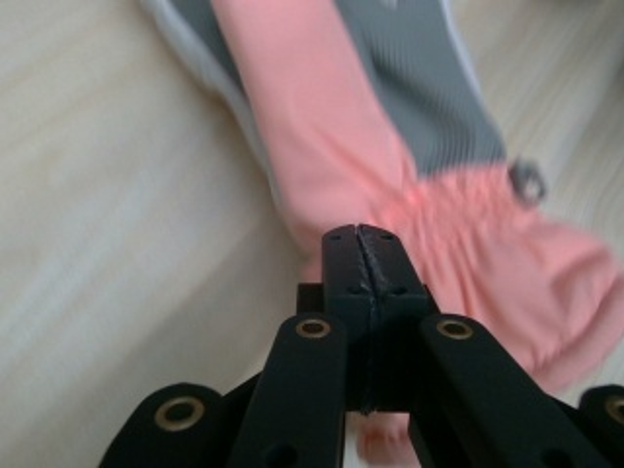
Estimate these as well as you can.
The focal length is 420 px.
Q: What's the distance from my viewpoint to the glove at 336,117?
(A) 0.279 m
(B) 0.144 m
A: B
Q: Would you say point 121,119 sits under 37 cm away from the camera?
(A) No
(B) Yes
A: B
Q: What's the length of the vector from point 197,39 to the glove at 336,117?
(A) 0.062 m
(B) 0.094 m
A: A
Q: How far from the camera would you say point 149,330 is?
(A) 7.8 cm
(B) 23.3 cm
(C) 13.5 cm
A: C
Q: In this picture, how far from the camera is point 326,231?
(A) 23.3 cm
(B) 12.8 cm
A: B
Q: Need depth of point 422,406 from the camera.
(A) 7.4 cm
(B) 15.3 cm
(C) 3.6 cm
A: A
